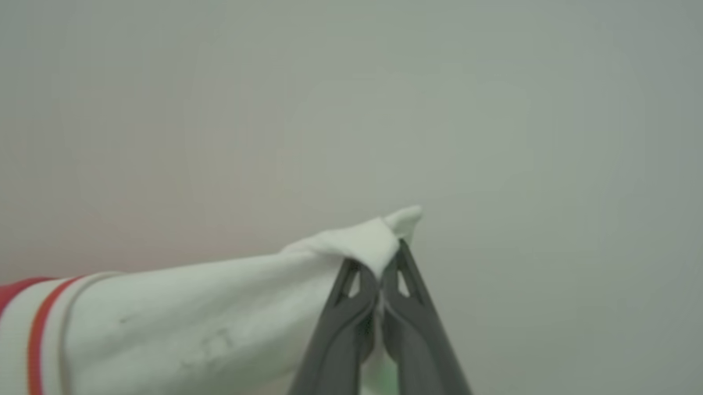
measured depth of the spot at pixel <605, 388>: 28.7 cm
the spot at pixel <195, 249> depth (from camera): 28.9 cm
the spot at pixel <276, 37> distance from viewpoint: 24.8 cm
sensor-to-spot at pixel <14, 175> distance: 28.9 cm
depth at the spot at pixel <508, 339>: 28.4 cm
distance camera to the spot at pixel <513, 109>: 24.4 cm
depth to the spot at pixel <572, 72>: 23.5 cm
